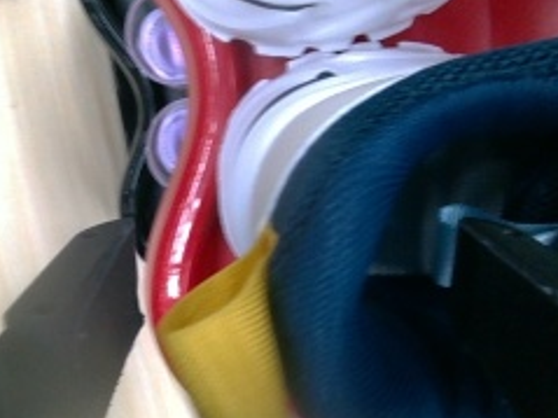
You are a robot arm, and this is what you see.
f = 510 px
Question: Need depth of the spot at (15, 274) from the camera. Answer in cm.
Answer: 44 cm.

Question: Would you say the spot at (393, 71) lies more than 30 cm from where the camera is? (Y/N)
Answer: N.

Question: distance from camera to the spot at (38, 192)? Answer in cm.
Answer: 44 cm.

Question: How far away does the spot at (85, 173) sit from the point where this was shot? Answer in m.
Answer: 0.45 m.

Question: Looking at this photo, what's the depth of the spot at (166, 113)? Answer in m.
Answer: 0.33 m.

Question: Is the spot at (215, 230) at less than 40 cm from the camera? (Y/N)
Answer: Y.

